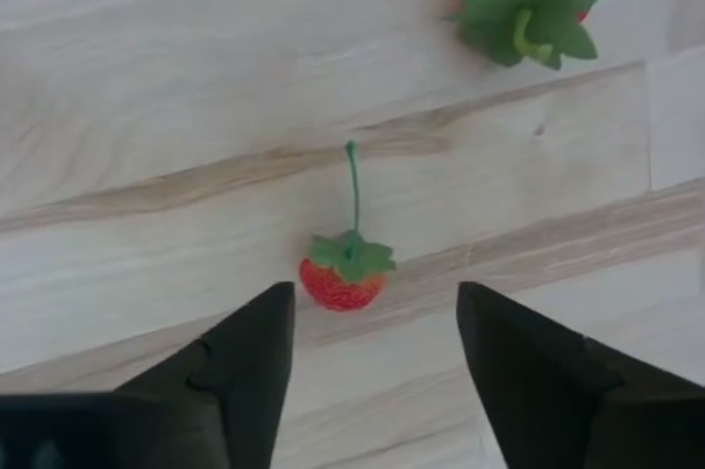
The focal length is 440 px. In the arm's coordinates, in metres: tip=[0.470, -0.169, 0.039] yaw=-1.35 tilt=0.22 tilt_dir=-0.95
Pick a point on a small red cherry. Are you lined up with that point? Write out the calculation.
Small red cherry: at (342, 279)
Where the gripper would land: (358, 272)
Error right in the picture ≈ -0.006 m
Error up in the picture ≈ -0.002 m
Picture right, in the arm's axes = (cos(yaw), sin(yaw)) = (cos(-1.35), sin(-1.35)) = (0.219, -0.976)
Picture up, in the arm's axes = (-sin(yaw), cos(yaw)) = (0.976, 0.219)
Move = error right · picture right + error up · picture up = -0.006 · (0.219, -0.976) + (-0.002) · (0.976, 0.219) = (-0.003, 0.005) m
Goal = tip + move = (0.470, -0.169) + (-0.003, 0.005) = (0.467, -0.164) m
Distance to move = √((-0.003)² + 0.005²) = 0.006 m
Lined up (within 0.02 m)? 0.006 < 0.02, so yes
